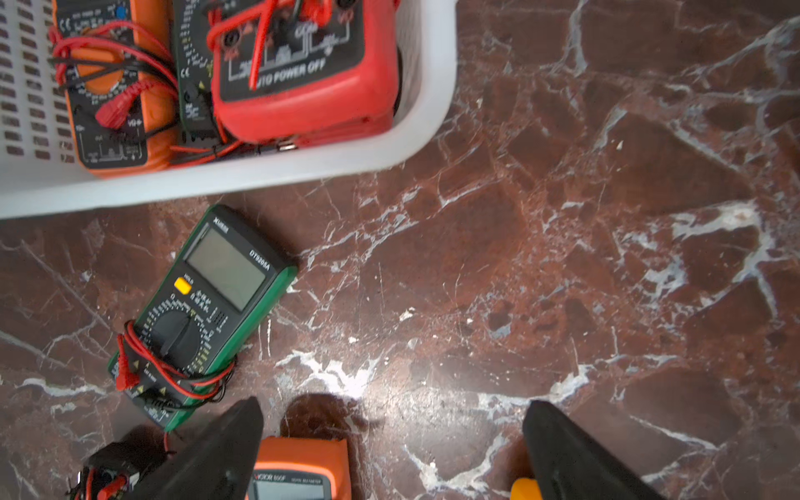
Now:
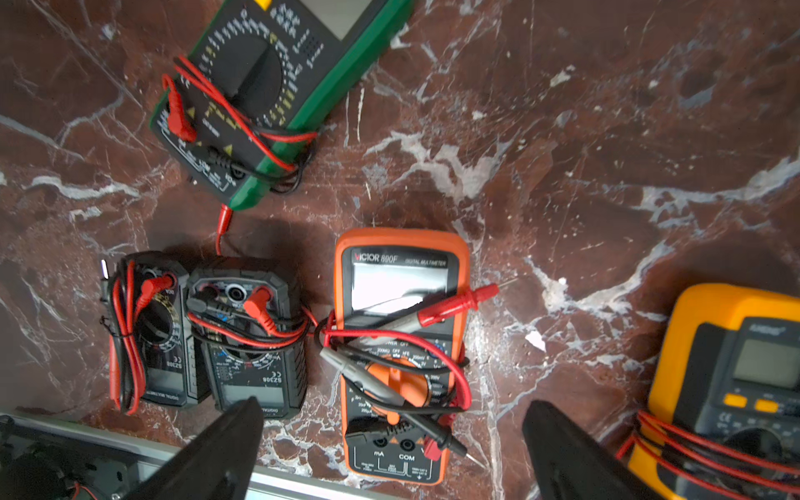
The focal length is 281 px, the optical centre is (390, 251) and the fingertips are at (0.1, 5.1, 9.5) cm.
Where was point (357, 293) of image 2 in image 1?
out of view
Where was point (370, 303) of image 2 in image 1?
out of view
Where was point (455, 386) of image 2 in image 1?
out of view
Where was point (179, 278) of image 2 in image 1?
[131, 477]
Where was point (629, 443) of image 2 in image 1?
out of view
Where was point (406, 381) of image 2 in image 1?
out of view
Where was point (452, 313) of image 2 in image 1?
out of view
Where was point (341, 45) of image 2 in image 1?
[240, 315]
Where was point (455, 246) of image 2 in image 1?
[326, 469]
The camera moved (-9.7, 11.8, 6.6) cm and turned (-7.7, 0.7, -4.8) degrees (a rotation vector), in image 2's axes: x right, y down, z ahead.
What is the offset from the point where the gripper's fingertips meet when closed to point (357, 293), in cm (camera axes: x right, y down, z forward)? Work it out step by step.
Same point in image 1: out of view, so can't triangulate
Depth ≈ 17.2 cm
Right of the camera ≈ -2.0 cm
Down from the camera ≈ 2.4 cm
From the fingertips = (right, down, depth) - fingertips = (-2.0, 2.4, 17.2) - (0.1, 5.1, 9.5) = (-2.1, -2.7, 7.7) cm
Would the fingertips close on that exact spot? no
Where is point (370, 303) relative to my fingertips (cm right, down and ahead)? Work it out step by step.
Same point in image 1: out of view, so can't triangulate
Depth ≈ 17.2 cm
Right of the camera ≈ -1.2 cm
Down from the camera ≈ 3.0 cm
From the fingertips = (right, down, depth) - fingertips = (-1.2, 3.0, 17.2) - (0.1, 5.1, 9.5) = (-1.3, -2.1, 7.7) cm
Would the fingertips close on that exact spot? no
